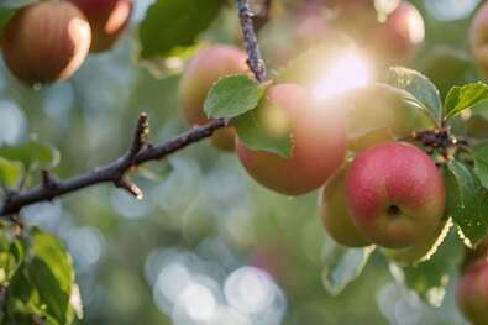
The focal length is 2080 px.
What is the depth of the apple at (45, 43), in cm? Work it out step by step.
Edges: (0, 43), (91, 43)
True span ~ 6.8 cm
Apparent span = 91 - 0 = 91 px
Distance from the camera = focal length * true span / apparent span = 2080 * 6.8 / 91 = 155.4 cm
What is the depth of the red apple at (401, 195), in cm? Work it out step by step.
Edges: (395, 141), (395, 248)
True span ~ 7.1 cm
Apparent span = 248 - 141 = 107 px
Distance from the camera = focal length * true span / apparent span = 2080 * 7.1 / 107 = 138.0 cm
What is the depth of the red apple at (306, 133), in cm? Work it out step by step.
Edges: (310, 92), (254, 180)
True span ~ 7.0 cm
Apparent span = sqrt((310 - 254)**2 + (180 - 92)**2) = 104 px
Distance from the camera = focal length * true span / apparent span = 2080 * 7.0 / 104 = 140.0 cm
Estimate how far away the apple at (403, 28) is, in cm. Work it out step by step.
Edges: (420, 13), (382, 53)
True span ~ 4.4 cm
Apparent span = sqrt((420 - 382)**2 + (53 - 13)**2) = 55 px
Distance from the camera = focal length * true span / apparent span = 2080 * 4.4 / 55 = 166.4 cm
